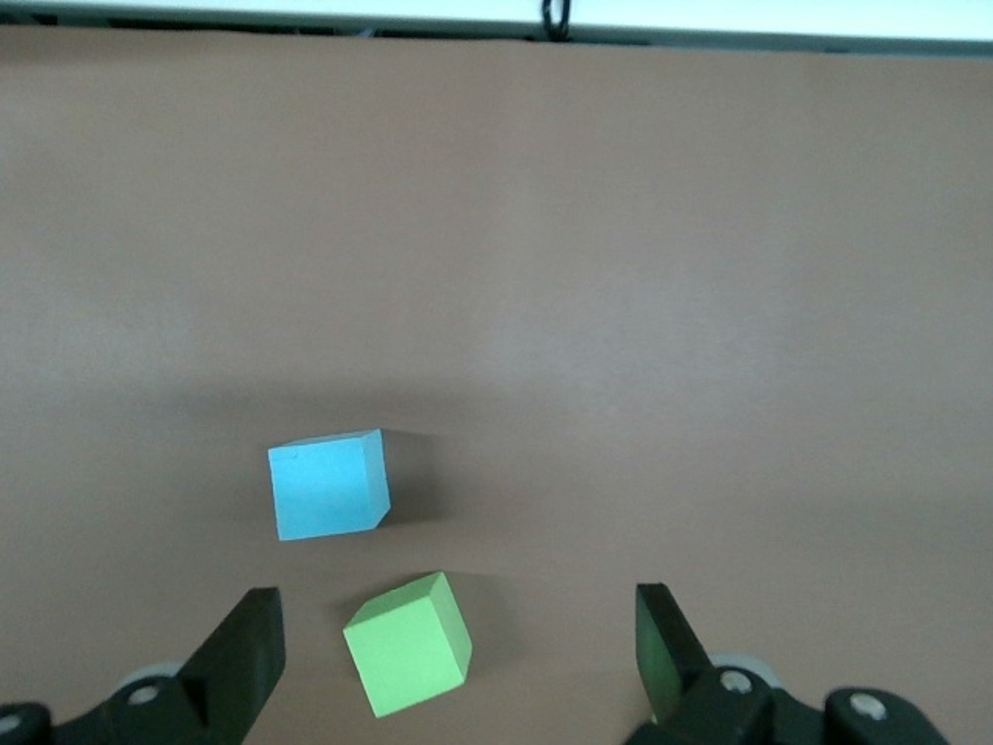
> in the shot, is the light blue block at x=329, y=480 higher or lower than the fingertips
Higher
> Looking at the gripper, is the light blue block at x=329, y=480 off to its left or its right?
Left
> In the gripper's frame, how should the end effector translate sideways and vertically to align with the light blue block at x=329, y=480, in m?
0.094 meters to the left and 0.031 meters down
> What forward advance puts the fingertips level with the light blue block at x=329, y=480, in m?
Roughly 0.210 meters
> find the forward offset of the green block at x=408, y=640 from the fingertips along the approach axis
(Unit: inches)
Roughly 7.6 inches
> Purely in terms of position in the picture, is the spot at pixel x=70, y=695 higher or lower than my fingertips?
Lower
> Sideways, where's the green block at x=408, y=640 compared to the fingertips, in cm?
4.4 centimeters to the left
